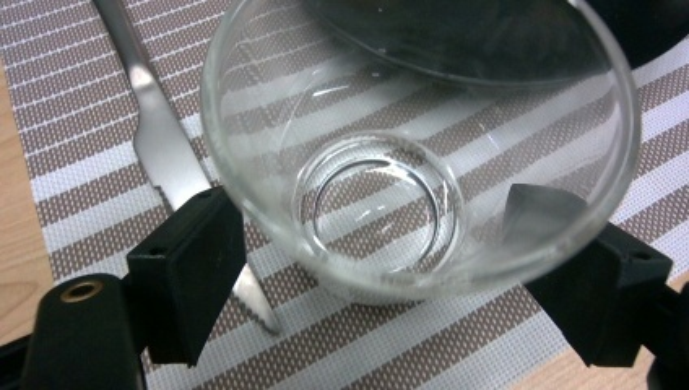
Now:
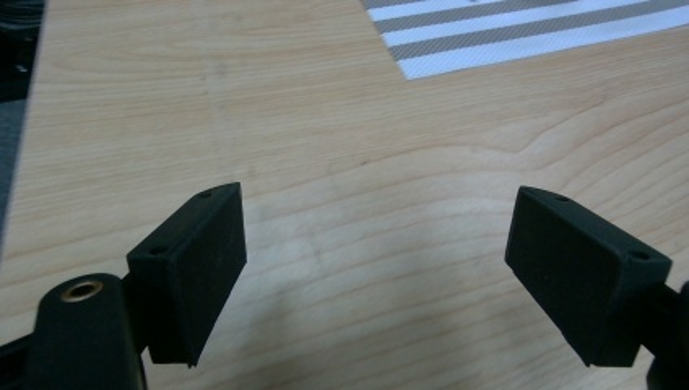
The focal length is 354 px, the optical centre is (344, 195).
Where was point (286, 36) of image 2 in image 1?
out of view
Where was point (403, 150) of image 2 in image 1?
out of view
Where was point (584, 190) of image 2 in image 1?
out of view
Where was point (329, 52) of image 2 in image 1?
out of view
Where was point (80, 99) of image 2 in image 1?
out of view
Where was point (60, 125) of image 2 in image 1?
out of view
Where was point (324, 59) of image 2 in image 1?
out of view
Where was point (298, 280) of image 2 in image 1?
out of view
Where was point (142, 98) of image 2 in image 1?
out of view
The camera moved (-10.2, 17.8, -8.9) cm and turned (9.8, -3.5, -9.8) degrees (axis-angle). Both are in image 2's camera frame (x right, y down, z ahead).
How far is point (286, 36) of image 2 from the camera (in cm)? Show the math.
In image 1: out of view, so can't triangulate
Depth by eye: about 18.6 cm
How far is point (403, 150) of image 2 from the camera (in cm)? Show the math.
In image 1: out of view, so can't triangulate
Depth by eye: about 15.1 cm
